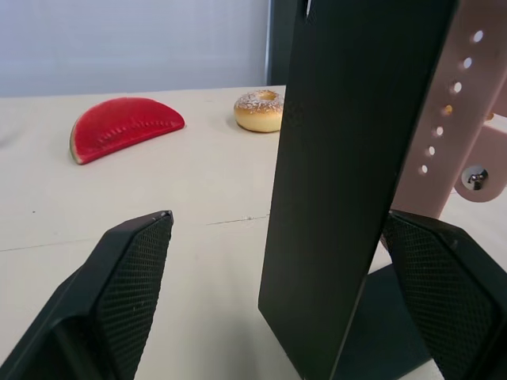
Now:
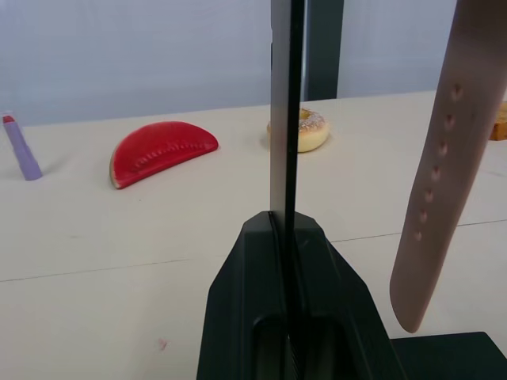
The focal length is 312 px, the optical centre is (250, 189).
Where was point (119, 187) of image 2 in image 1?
[80, 162]
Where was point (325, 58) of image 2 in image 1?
[290, 45]
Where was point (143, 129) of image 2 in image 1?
[107, 103]
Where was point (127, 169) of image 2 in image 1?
[89, 144]
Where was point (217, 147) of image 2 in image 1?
[183, 126]
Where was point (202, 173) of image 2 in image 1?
[168, 150]
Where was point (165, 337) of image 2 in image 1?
hidden
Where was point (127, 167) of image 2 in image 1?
[90, 142]
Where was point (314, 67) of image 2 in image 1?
[280, 53]
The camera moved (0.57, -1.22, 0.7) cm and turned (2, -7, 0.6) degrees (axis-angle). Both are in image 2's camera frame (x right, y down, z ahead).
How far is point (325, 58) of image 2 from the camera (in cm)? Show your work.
In image 1: (290, 45)
Lens distortion: small
Without the rotation = (290, 45) rotated by (-2, 7, -0.6) degrees = (327, 54)
Disparity in y = 54 - 58 = -4 px, too small to triangulate
Estimated depth ≈ 67.7 cm
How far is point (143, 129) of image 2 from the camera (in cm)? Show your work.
In image 1: (107, 103)
Lens distortion: small
Without the rotation = (107, 103) rotated by (-2, 7, -0.6) degrees = (151, 120)
Disparity in y = 120 - 129 = -9 px, too small to triangulate
Estimated depth ≈ 37.1 cm
